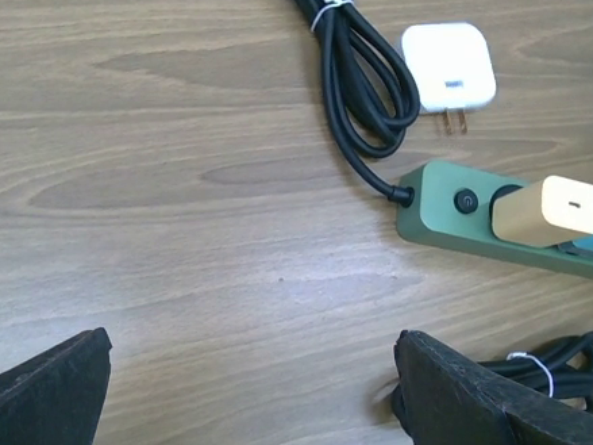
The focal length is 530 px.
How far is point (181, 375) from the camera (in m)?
0.292
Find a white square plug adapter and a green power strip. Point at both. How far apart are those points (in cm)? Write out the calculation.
White square plug adapter: pixel (446, 54), depth ≈ 34.5 cm
Green power strip: pixel (434, 221), depth ≈ 31.3 cm
Offset in the image plane ≈ 11.4 cm
Depth offset = 34.5 − 31.3 = 3.2 cm
Straight-line distance = √(offset in the image plane² + depth offset²) = √(11.4² + 3.2²) = 11.8 cm
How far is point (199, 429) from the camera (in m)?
0.291
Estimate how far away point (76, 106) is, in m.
0.296
